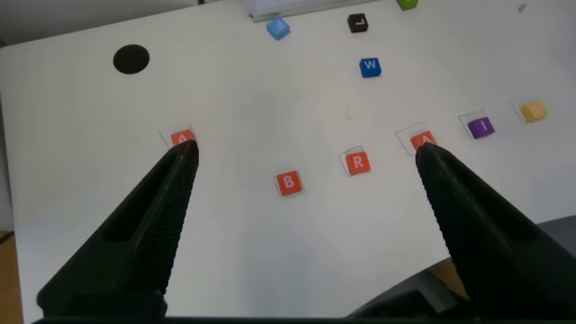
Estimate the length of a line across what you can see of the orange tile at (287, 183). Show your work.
Physical size ≈ 3.3 cm
Edges: (278, 186), (300, 180)
Size in the image = √((300 - 278)² + (186 - 180)²) = 23 px
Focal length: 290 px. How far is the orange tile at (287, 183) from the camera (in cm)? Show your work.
Depth = focal length × physical size / size in the image = 290 × 3.3 / 23 = 41.6 cm
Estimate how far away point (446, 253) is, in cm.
42.7
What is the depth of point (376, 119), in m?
0.486
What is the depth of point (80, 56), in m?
0.478
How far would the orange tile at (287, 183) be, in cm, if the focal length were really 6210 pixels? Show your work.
Depth = focal length × physical size / size in the image = 6210 × 3.3 / 23 = 891.0 cm
